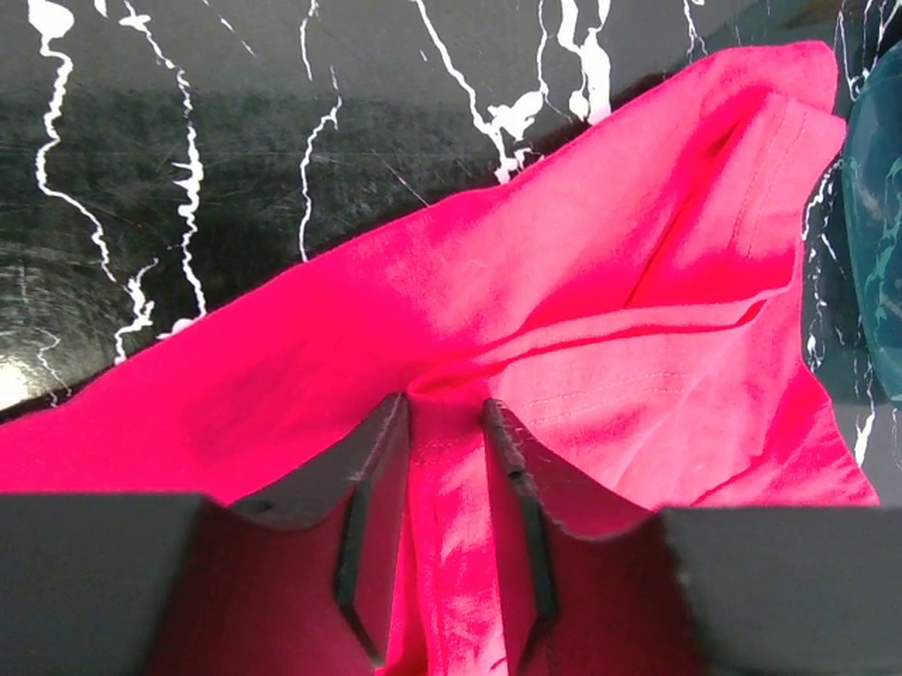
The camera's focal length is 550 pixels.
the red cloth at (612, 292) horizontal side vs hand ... Right.
